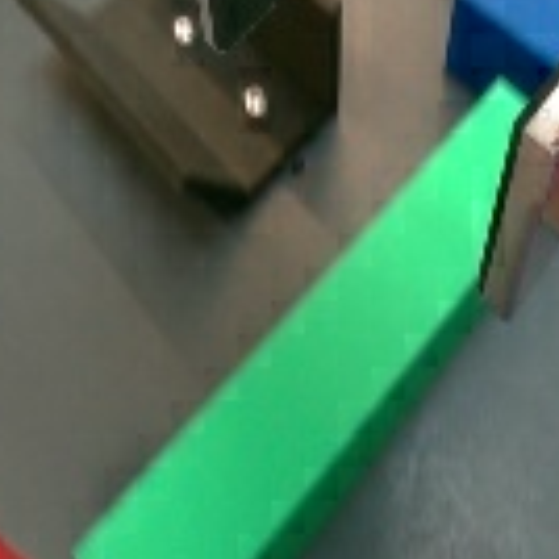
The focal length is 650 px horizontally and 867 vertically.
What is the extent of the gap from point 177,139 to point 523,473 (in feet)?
0.540

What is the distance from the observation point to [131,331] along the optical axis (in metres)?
0.261

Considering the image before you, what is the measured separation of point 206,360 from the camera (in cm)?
25.3

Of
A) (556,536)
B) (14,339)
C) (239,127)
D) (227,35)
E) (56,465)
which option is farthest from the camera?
(239,127)

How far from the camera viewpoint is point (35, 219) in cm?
28.7

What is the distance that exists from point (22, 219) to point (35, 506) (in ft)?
0.323

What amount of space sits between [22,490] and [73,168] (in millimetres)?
111

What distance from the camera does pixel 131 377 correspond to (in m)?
0.252

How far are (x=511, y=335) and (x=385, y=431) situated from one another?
0.061m

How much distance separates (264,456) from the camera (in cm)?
19.7

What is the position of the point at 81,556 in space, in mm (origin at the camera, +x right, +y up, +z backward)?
(-56, -59, -189)

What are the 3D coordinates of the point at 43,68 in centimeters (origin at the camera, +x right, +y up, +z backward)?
(-11.5, 7.7, -32.5)

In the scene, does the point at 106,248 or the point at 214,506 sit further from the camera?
the point at 106,248

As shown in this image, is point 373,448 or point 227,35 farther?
point 373,448

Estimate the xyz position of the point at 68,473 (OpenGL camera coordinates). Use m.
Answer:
(-0.075, -0.052, -0.238)

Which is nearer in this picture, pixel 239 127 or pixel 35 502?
pixel 35 502

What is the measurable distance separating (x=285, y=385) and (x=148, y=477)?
46 millimetres

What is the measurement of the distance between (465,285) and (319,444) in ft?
0.212

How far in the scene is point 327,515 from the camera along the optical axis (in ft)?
0.731

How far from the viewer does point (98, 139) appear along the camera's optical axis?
0.303 m

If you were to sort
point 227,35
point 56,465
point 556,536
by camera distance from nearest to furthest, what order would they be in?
point 227,35, point 556,536, point 56,465

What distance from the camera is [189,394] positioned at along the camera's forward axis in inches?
9.76

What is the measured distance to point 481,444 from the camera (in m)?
0.231
